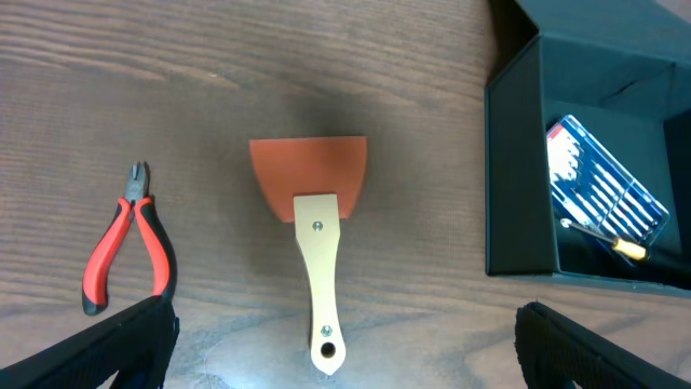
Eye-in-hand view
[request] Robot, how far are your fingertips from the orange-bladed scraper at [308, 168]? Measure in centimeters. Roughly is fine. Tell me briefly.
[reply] About 20 cm.
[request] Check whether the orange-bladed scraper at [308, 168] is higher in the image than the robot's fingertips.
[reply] Yes.
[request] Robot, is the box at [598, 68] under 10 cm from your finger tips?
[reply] no
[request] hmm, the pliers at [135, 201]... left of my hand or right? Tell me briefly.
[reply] Left, judging by the image.
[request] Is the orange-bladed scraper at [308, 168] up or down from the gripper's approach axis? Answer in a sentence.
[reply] You'd move down.
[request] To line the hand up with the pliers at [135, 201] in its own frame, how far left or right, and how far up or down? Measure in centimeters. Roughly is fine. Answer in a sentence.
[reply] The gripper should go 16 cm to the left and 4 cm down.
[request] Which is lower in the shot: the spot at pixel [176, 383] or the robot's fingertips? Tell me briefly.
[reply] In the shot, the spot at pixel [176, 383] appears lower than the robot's fingertips.
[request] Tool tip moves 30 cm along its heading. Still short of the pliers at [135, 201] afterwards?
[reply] no
